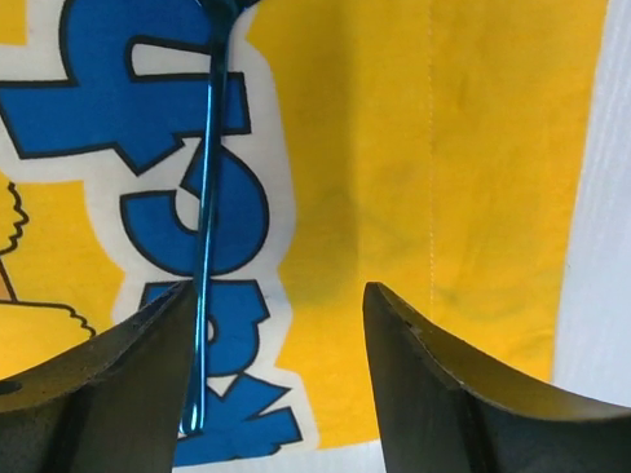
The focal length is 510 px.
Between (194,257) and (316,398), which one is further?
(316,398)

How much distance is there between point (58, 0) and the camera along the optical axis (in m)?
0.118

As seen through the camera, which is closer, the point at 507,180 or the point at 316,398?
the point at 507,180

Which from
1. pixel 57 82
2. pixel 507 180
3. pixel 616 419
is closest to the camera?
pixel 616 419

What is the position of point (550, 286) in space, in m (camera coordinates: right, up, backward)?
(0.080, -0.017, -0.176)

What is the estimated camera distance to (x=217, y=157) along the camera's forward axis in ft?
0.466

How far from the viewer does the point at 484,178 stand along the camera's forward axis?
0.153 meters

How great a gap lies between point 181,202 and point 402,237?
0.069m

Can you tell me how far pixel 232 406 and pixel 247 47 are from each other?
13.3 cm

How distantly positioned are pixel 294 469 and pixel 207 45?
0.579 feet

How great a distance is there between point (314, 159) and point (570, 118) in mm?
73

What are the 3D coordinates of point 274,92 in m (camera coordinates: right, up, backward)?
(-0.011, 0.038, -0.134)

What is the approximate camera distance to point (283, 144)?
14.2cm

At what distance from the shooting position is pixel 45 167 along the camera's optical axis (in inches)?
5.46

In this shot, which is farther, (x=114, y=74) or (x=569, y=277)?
(x=569, y=277)

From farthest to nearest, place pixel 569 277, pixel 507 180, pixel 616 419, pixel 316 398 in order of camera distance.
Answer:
pixel 316 398 > pixel 569 277 > pixel 507 180 > pixel 616 419

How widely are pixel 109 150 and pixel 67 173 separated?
0.58 inches

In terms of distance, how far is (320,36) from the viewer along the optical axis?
5.03 inches

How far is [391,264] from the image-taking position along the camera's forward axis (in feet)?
0.545

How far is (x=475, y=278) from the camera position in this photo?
172 millimetres

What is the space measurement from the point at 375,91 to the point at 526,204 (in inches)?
2.42

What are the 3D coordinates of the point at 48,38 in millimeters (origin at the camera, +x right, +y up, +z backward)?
(-67, 50, -122)

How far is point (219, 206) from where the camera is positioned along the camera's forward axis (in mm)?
150
